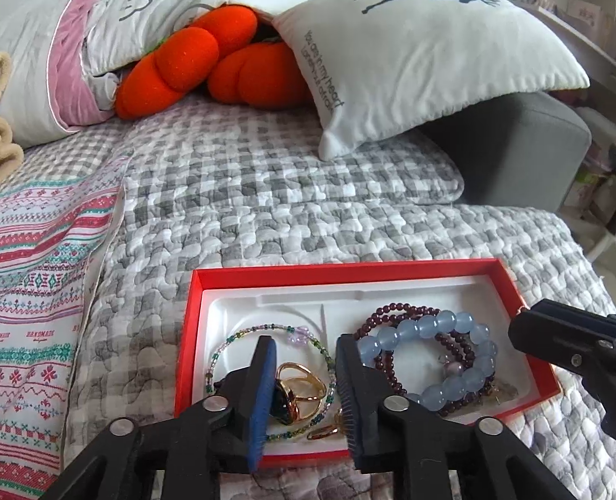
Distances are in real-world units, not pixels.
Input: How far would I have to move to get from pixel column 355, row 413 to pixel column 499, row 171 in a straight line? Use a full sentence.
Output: A straight line from pixel column 355, row 413 to pixel column 499, row 171 would be 36.3 cm long.
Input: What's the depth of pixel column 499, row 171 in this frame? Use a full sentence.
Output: The range from the camera to pixel column 499, row 171 is 32.3 cm.
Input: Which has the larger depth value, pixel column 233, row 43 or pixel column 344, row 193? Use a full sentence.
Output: Seen from the camera, of pixel column 233, row 43 and pixel column 344, row 193 the further one is pixel column 233, row 43.
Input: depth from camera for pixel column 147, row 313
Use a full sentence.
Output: The range from the camera to pixel column 147, row 313 is 19.4 cm.
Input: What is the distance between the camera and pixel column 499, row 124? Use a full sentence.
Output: From the viewpoint of this photo, pixel column 499, row 124 is 29.9 cm away.
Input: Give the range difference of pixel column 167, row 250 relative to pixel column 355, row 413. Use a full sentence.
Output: Pixel column 167, row 250 sits deeper in the scene than pixel column 355, row 413, by 16.8 cm.
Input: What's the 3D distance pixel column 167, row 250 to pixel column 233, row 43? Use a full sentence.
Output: From pixel column 167, row 250 to pixel column 233, row 43 it is 46.7 cm.
